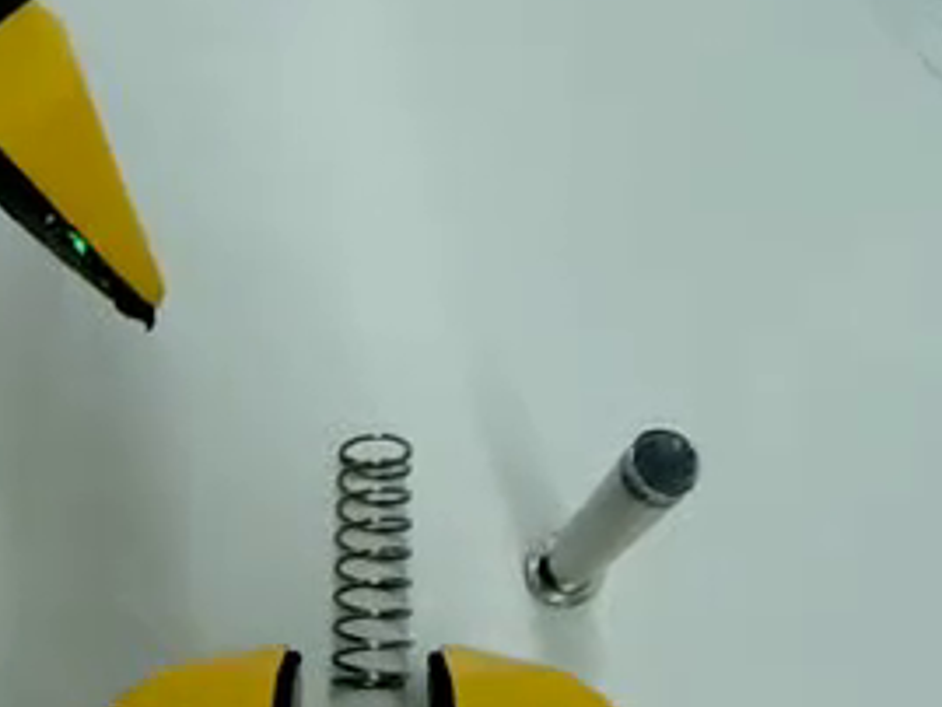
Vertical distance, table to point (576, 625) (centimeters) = 0.0
